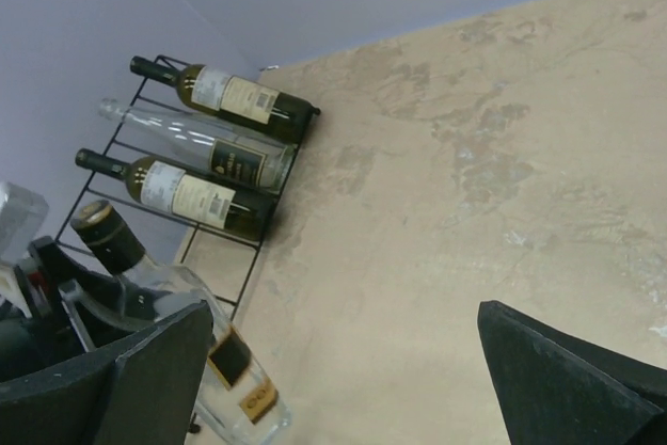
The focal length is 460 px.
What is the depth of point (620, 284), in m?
0.39
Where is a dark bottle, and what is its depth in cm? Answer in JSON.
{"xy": [169, 188], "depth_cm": 64.9}
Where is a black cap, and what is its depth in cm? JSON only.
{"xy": [102, 231], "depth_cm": 31.3}
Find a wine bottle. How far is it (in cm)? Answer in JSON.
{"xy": [248, 104], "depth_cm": 71.3}
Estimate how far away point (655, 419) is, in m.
0.06
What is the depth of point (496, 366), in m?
0.13
